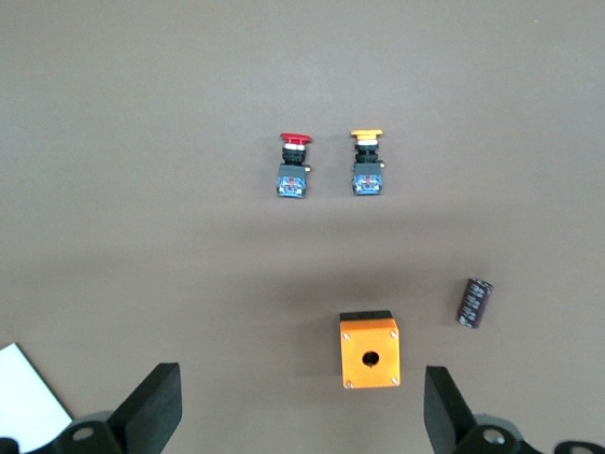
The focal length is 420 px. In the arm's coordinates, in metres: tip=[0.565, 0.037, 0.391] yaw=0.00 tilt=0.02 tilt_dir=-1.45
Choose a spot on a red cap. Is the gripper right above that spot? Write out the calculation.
Red cap: pixel (292, 138)
Where the gripper would land: (322, 228)
Error right in the picture ≈ -0.034 m
Error up in the picture ≈ 0.117 m
Picture right, in the arm's axes = (cos(yaw), sin(yaw)) = (cos(0.00), sin(0.00)) = (1.000, 0.000)
Picture up, in the arm's axes = (-sin(yaw), cos(yaw)) = (0.000, 1.000)
Move = error right × picture right + error up × picture up = -0.034 × (1.000, 0.000) + 0.117 × (0.000, 1.000) = (-0.034, 0.117) m
Target = tip + move = (0.565, 0.037) + (-0.034, 0.117) = (0.531, 0.154) m
Length of the move = √((-0.034)² + 0.117²) = 0.122 m
Lined up (within 0.02 m)? 0.122 ≥ 0.02, so no
